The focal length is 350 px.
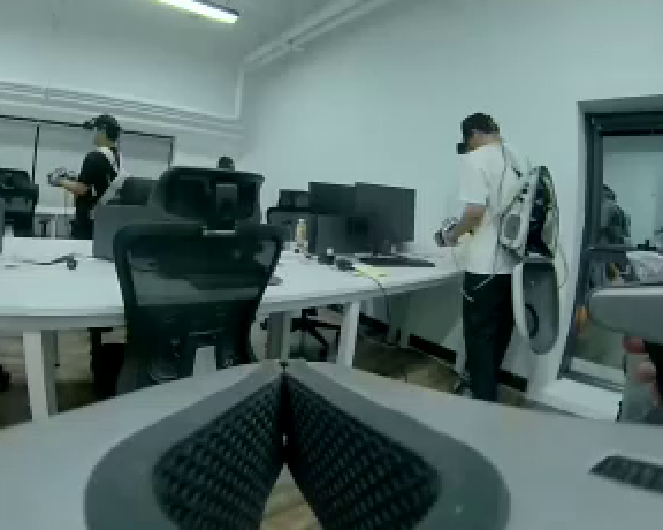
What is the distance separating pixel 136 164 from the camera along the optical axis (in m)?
4.026

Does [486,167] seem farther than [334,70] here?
No

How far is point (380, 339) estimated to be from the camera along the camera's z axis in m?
2.906

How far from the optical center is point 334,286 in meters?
1.452

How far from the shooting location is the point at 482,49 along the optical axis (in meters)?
2.137

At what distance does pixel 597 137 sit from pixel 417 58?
1481 mm

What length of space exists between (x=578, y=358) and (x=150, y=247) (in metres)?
2.558

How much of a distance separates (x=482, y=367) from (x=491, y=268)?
514mm

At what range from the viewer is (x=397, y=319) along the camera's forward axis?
9.379 ft

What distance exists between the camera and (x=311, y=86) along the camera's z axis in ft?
11.363

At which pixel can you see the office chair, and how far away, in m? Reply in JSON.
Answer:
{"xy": [194, 293], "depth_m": 0.990}

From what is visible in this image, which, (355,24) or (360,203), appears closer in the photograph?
(360,203)

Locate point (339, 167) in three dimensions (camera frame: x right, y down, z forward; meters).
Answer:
(0.090, -0.932, 3.256)

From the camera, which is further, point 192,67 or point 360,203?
point 192,67

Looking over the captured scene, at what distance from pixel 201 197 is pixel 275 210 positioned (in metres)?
1.862

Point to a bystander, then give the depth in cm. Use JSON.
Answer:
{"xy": [496, 236], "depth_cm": 167.6}

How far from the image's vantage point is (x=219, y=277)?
1.012 m

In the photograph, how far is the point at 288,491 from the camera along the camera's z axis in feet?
4.264

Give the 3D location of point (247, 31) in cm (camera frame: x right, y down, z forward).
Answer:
(-107.9, -312.8, 389.7)
